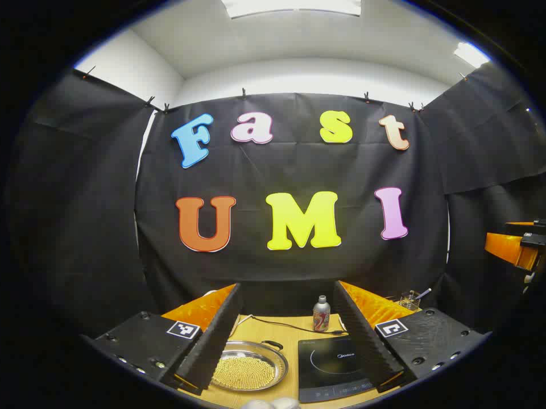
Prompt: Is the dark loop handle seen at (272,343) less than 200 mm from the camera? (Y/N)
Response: N

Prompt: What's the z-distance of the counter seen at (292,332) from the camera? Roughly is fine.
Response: 519 mm

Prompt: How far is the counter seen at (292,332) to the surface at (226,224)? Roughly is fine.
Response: 584 mm

